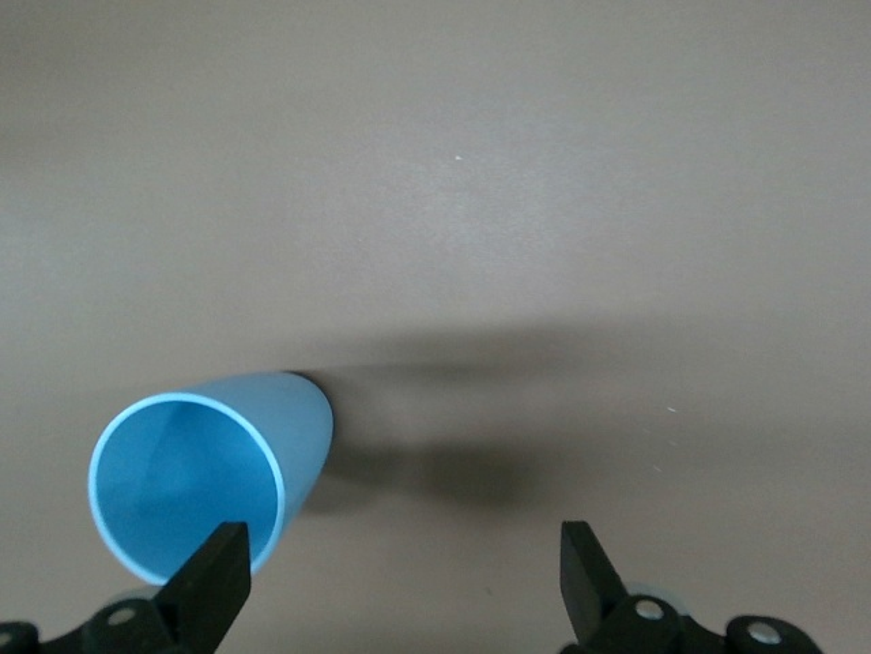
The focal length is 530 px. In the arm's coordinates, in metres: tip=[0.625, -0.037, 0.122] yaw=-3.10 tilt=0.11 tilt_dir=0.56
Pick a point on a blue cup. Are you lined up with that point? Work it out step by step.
Blue cup: pixel (198, 457)
Where the gripper would land: (444, 410)
Offset right in the picture ≈ -0.123 m
Offset up in the picture ≈ -0.014 m
Picture right, in the arm's axes = (cos(yaw), sin(yaw)) = (cos(-3.10), sin(-3.10)) = (-0.999, -0.042)
Picture up, in the arm's axes = (-sin(yaw), cos(yaw)) = (0.042, -0.999)
Move = offset right * picture right + offset up * picture up = -0.123 * (-0.999, -0.042) + (-0.014) * (0.042, -0.999) = (0.122, 0.019) m
New position = tip + move = (0.625, -0.037) + (0.122, 0.019) = (0.747, -0.018) m
Length of the move = sqrt(0.122^2 + 0.019^2) = 0.123 m
Lined up (within 0.02 m)? 0.123 >= 0.02, so no
